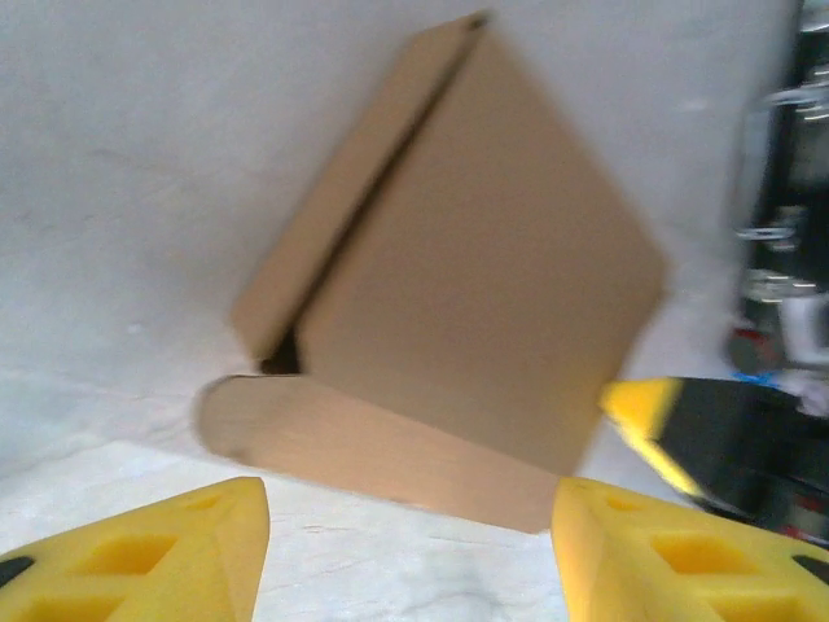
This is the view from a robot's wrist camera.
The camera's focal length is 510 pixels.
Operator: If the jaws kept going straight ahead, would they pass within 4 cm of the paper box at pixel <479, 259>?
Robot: Yep
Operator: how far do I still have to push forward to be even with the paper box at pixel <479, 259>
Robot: 12.3 cm from the fingertips.
